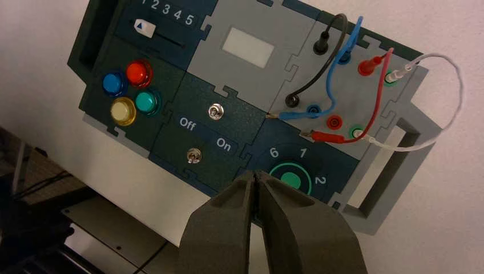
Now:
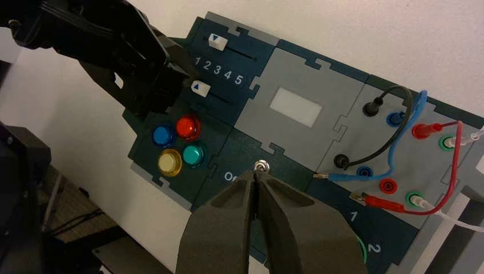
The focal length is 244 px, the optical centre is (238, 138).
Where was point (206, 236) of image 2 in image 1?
on the gripper
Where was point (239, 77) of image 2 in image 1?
[189, 17]
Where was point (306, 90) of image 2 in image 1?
[258, 29]
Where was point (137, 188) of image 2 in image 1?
[98, 144]
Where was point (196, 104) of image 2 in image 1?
[146, 48]
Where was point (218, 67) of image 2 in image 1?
[167, 6]
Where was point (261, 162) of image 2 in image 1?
[215, 105]
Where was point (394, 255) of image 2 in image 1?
[337, 185]
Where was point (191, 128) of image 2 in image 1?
[142, 75]
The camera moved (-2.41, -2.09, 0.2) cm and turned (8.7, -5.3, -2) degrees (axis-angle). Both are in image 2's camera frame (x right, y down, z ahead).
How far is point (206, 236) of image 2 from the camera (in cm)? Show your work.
Same point in image 1: it moves with the camera, so can't triangulate
Depth ~ 7.2 cm
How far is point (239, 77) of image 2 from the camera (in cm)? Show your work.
Same point in image 1: (189, 17)
Lens distortion: small
Corrected for the turn = (189, 17) rotated by (-8.7, 5.3, 2) degrees = (218, 60)
Shift in x = 218 - 239 = -21 px
Pixels from centre = 218 - 238 = -20 px
Depth = (focal length * move right - pixels from centre * move ahead) / shift = (244 * (-2.41) - (-20) * 0.2) / (-21) = (-588.04 - (-4)) / (-21) = -584.04 / (-21) = 27.8 cm
